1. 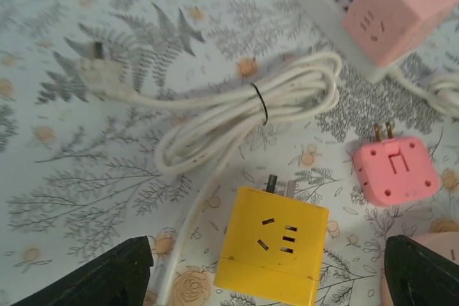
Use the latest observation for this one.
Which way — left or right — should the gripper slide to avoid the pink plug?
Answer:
left
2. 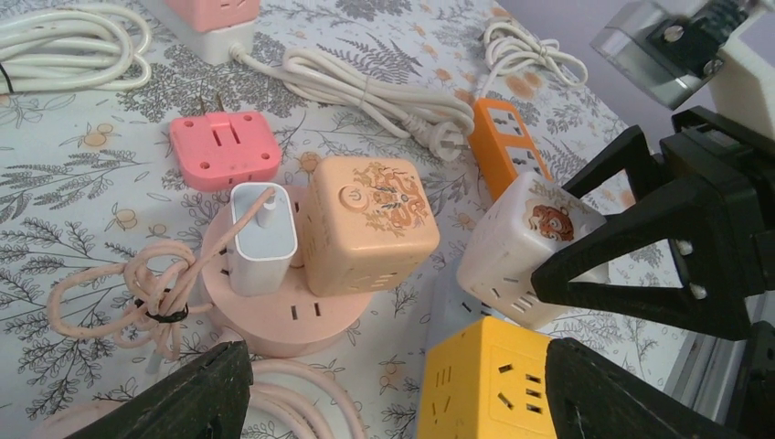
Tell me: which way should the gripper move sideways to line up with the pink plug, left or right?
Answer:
left
